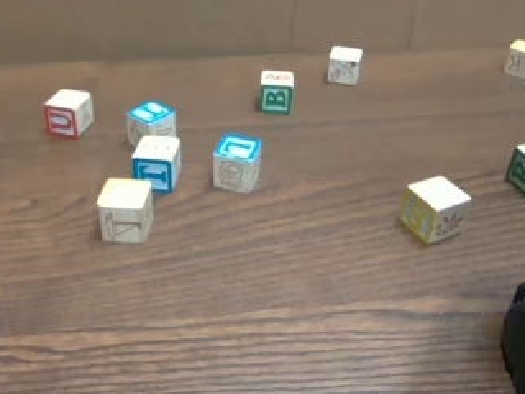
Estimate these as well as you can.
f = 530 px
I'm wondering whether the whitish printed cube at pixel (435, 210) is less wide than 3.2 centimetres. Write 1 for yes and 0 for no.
0
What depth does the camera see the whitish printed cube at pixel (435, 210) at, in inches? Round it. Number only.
13
